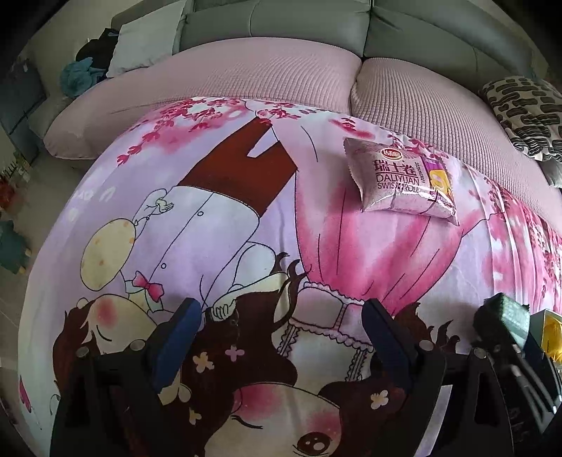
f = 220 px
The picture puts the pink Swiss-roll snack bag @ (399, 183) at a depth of 126 millimeters.
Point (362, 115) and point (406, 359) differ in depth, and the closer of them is point (406, 359).
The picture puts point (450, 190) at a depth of 130 millimeters.
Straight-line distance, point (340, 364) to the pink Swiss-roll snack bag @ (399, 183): 120 millimeters.
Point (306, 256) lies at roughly 131 millimeters from the camera.
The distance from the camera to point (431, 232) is 142 millimeters.
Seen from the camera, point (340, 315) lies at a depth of 118 millimeters.
